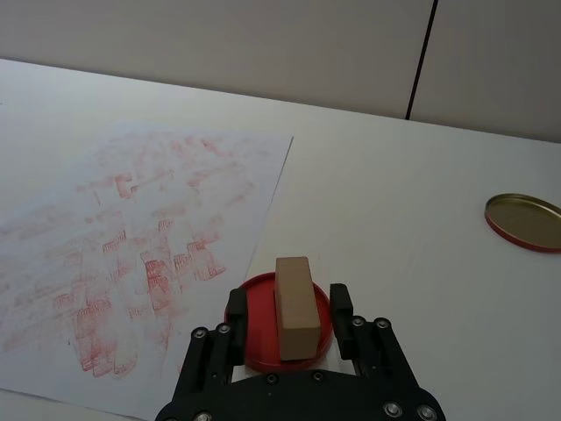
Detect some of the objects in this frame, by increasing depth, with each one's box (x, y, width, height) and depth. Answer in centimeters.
- wooden block: [275, 257, 46, 103]; 15.2 cm
- red ink pad: [242, 272, 90, 101]; 17.9 cm
- white paper sheet: [0, 125, 291, 294]; 23.2 cm
- round metal lid: [485, 194, 76, 59]; 27.2 cm

